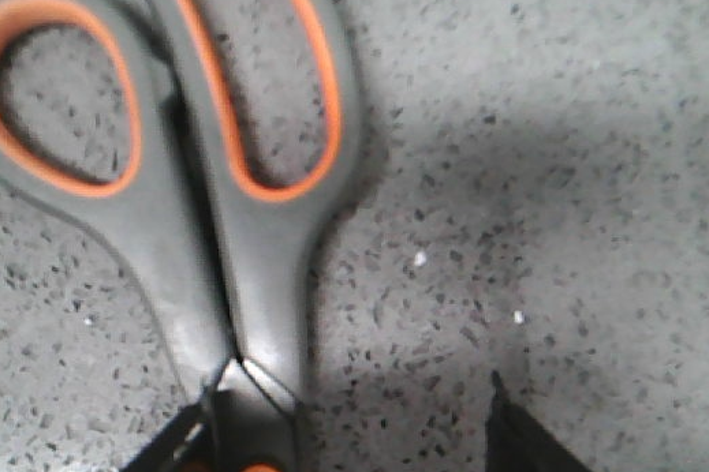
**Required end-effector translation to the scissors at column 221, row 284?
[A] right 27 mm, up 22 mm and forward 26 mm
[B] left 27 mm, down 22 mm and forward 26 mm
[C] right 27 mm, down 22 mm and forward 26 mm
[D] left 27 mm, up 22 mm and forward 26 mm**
D

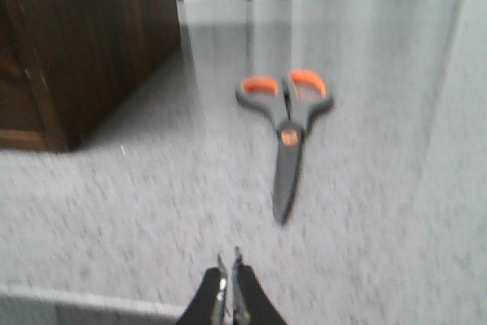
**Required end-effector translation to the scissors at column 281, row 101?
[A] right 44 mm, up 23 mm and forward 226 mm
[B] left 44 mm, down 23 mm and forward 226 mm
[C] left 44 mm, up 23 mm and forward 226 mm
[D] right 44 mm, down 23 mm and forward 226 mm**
A

